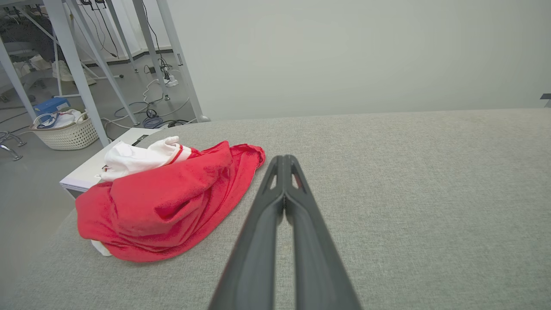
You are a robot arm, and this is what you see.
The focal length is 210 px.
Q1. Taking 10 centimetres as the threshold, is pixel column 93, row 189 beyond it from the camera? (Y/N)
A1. Y

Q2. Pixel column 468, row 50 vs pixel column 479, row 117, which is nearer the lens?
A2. pixel column 479, row 117

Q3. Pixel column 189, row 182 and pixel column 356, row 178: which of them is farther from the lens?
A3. pixel column 356, row 178

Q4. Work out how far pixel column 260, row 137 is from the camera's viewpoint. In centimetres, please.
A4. 39.5 centimetres

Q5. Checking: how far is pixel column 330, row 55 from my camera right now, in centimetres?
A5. 59.3 centimetres

